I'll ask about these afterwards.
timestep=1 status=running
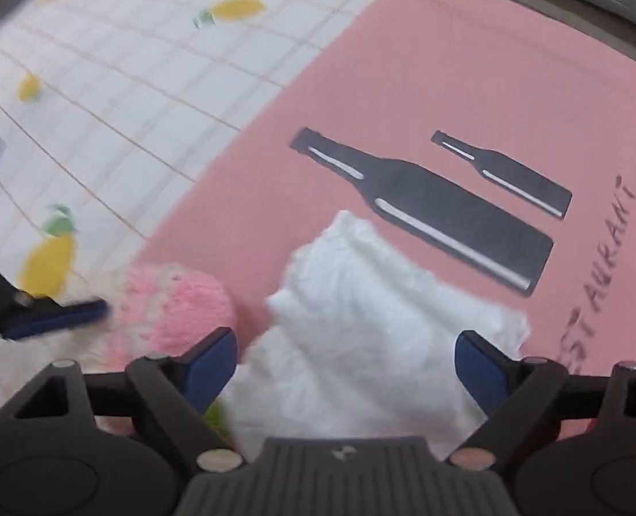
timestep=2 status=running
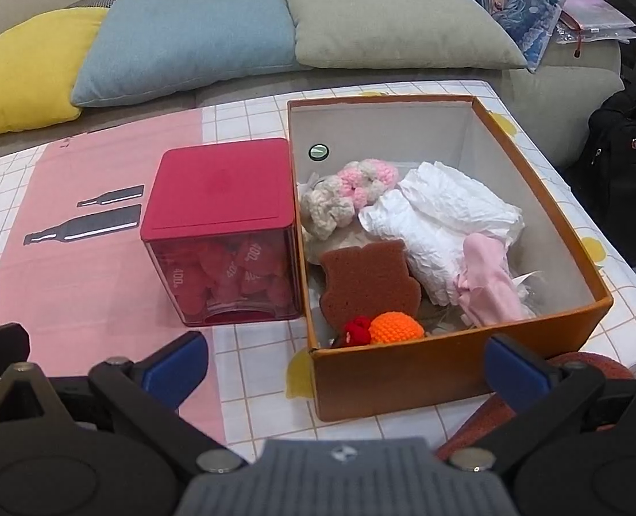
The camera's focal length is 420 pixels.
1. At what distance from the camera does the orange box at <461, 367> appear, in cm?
27.6 centimetres
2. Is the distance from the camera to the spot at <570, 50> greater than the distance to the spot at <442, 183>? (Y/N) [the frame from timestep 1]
Y
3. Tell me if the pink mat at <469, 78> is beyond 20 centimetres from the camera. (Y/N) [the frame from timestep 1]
Y
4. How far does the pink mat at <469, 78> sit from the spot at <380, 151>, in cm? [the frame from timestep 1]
9.7 centimetres
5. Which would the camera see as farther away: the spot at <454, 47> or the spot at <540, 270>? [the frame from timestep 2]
the spot at <454, 47>
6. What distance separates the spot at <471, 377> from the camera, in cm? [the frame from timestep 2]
29.3 centimetres
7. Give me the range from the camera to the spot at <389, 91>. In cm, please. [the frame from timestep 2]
66.8 centimetres
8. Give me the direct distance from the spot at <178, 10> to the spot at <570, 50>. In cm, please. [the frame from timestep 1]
35.6 centimetres
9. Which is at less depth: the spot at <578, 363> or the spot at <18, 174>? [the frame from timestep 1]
the spot at <578, 363>
